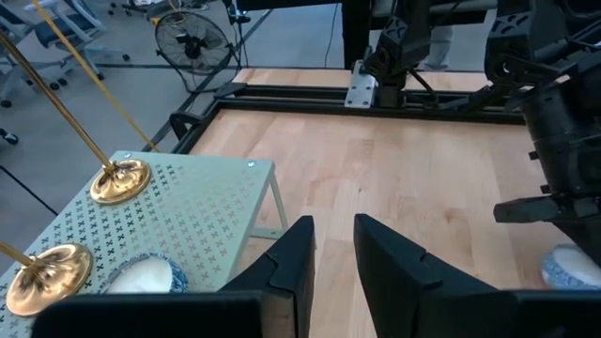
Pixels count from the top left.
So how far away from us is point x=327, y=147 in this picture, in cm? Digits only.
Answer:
54.9
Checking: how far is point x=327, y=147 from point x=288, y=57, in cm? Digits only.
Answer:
235.5
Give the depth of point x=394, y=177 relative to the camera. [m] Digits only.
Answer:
0.481
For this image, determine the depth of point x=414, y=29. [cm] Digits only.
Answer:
46.6
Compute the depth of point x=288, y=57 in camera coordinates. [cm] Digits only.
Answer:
268.8
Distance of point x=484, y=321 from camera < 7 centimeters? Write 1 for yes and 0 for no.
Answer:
1
